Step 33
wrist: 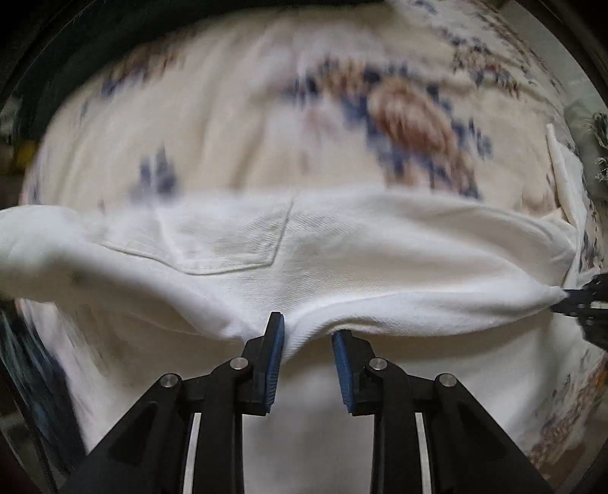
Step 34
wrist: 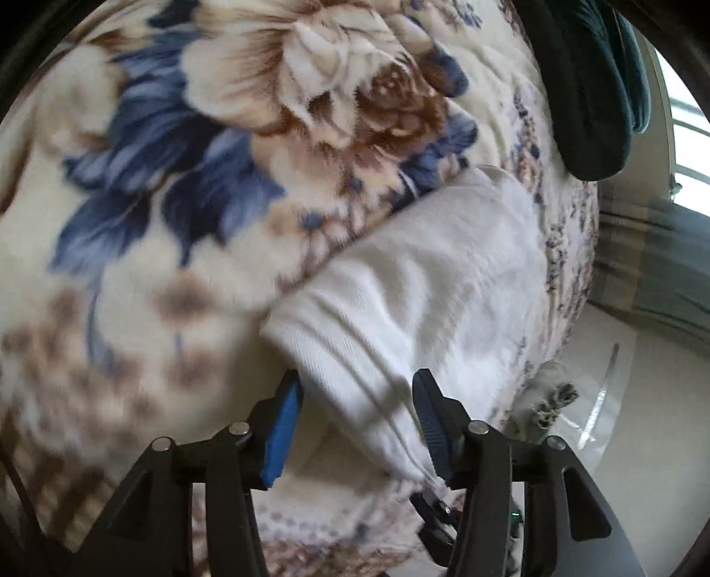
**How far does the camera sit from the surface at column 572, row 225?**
55.0 cm

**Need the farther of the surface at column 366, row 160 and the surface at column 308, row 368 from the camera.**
The surface at column 366, row 160

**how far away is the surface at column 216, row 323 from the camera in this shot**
10.4 cm

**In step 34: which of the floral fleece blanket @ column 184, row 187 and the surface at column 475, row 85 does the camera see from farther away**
The surface at column 475, row 85

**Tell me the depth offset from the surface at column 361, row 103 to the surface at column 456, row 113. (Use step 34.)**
5.7 cm

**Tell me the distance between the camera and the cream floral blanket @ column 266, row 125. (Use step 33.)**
18.6 cm

